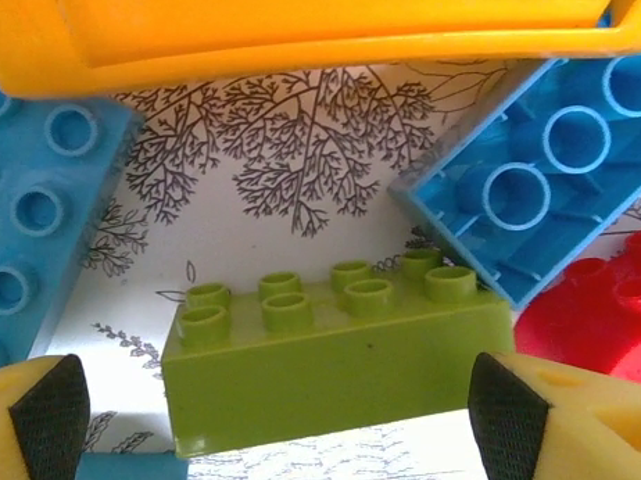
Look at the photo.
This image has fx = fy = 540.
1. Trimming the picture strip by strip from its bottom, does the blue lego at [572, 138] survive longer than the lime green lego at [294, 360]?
yes
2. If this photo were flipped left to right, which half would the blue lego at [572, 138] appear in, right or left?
left
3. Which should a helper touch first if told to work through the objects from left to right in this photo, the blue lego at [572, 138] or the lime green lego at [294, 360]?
the lime green lego
